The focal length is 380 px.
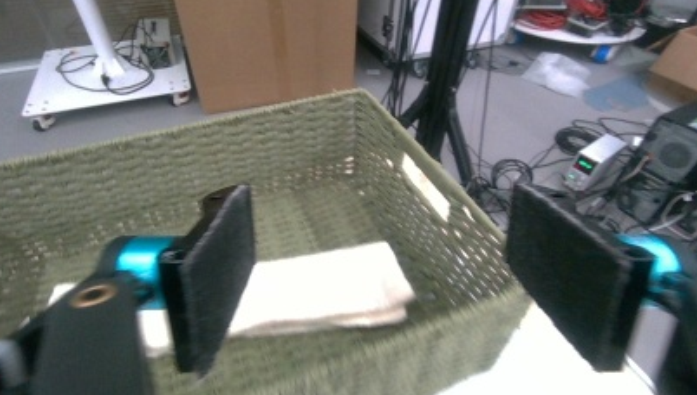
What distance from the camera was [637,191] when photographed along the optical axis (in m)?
1.30

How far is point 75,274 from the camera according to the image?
351 millimetres

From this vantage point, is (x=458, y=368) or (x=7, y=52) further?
(x=7, y=52)

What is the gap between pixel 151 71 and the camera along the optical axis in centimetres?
177.0

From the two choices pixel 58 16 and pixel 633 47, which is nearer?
pixel 58 16

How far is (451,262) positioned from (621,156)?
1418 mm

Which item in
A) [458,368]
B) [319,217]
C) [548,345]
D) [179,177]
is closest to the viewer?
[458,368]

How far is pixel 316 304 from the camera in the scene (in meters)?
0.32

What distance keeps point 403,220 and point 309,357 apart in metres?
0.16

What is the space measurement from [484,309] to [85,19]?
1.98 meters

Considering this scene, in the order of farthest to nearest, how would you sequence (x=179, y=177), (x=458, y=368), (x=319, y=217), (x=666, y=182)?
(x=666, y=182)
(x=319, y=217)
(x=179, y=177)
(x=458, y=368)

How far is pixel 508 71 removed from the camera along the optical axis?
2156 mm

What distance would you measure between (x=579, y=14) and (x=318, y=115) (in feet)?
8.33

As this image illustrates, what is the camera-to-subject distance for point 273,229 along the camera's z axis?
1.328ft

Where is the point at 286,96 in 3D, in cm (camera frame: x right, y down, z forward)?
(-31.2, -51.3, 189.1)

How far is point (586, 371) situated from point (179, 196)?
406 mm

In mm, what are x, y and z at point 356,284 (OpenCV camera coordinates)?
(7, 77, 335)

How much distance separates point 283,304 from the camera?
31.8 centimetres

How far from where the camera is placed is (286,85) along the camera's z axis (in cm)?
184.9

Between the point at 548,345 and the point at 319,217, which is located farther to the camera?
the point at 319,217

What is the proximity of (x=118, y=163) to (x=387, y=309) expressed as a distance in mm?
271

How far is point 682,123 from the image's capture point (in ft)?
3.75

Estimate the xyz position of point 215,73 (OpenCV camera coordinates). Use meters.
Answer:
(-0.605, -0.565, 1.693)
